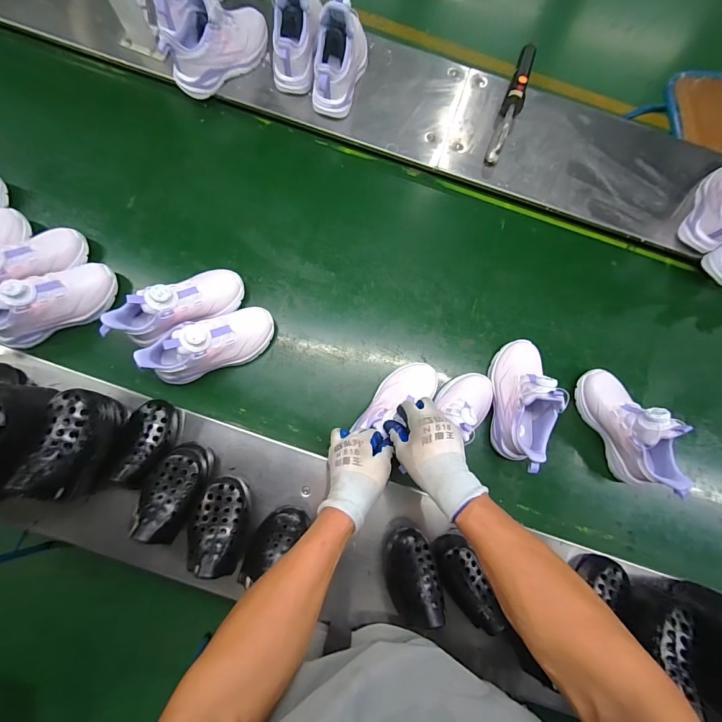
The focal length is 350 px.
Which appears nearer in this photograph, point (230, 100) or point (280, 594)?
point (280, 594)

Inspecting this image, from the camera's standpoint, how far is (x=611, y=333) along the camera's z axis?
67.3 centimetres

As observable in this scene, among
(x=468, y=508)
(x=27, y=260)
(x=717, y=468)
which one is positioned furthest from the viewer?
(x=717, y=468)

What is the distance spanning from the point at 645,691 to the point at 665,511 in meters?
0.506

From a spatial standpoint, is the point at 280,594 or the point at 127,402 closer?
the point at 280,594

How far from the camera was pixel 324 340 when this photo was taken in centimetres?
62.8

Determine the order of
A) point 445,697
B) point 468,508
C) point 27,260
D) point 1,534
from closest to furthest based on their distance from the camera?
1. point 445,697
2. point 468,508
3. point 27,260
4. point 1,534

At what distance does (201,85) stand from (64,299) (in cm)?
46.7

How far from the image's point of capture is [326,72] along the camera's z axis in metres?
0.600

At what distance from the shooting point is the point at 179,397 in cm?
58.5

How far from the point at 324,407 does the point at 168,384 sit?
26.3 cm

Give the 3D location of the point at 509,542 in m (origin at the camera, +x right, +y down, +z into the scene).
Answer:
(0.153, 0.187, 0.356)

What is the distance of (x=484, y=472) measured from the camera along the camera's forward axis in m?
0.617

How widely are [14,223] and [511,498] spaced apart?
39.31 inches

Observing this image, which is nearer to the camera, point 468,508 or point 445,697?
point 445,697

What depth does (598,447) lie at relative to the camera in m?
0.629

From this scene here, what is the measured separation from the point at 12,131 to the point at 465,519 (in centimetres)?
107.0

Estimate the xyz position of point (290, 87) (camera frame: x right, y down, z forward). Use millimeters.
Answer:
(-136, -527, 668)

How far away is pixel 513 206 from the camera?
68.6cm

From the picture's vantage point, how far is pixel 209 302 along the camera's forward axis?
22.42 inches

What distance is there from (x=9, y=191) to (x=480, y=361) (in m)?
0.933

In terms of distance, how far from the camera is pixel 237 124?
0.699 m

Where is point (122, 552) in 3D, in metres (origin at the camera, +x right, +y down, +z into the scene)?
(-0.358, 0.288, 0.520)
